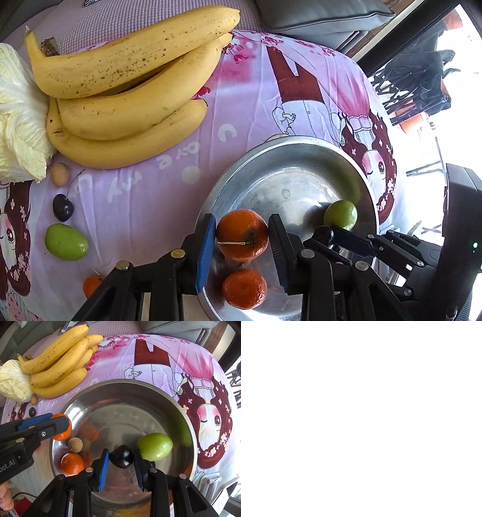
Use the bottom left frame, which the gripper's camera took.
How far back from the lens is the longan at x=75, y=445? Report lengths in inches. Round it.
6 in from the camera.
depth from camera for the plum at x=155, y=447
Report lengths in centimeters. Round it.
Estimated at 11 cm.
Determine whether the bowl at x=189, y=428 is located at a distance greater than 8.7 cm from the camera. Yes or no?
Yes.
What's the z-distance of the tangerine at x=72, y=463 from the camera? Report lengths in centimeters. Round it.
It's about 13 cm away.
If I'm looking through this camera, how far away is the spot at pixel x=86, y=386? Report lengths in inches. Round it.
Maybe 8 in.
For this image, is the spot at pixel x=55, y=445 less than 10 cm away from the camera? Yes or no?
No.
